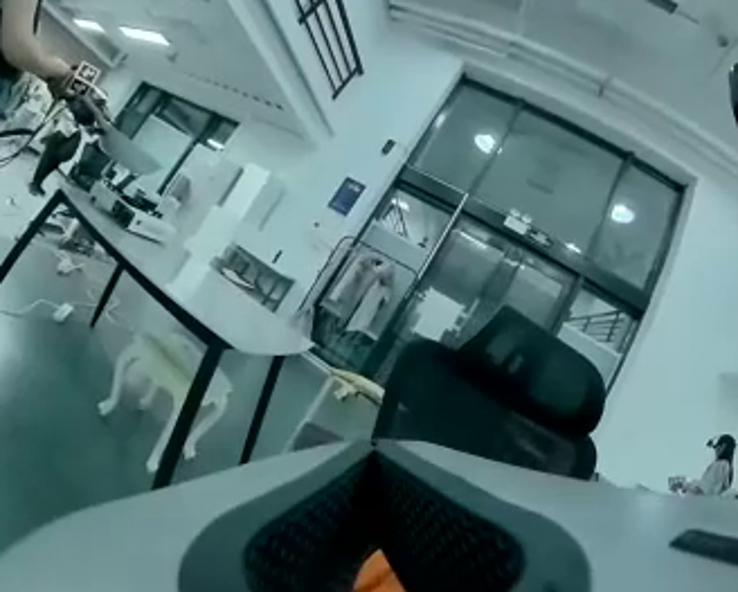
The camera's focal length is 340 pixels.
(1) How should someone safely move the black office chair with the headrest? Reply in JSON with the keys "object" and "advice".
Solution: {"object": "black office chair", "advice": "Hold it firmly by the backrest and move it slowly, keeping it clear of the tables."}
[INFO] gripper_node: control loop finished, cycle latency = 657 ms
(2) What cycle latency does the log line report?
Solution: The log line reports a cycle latency of 657 ms.
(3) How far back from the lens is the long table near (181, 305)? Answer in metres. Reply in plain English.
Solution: The long table near (181, 305) sits 0.79 metres from the camera.
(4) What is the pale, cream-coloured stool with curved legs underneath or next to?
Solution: The pale stool is beside and partly under the table with black legs.
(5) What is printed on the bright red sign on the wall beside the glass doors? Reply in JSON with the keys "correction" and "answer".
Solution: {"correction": "The sign on the wall beside the doors is blue, not red.", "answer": "Its text is too blurry to read."}
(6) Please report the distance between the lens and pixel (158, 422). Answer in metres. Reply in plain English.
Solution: From the viewpoint of this photo, pixel (158, 422) is 1.28 metres away.
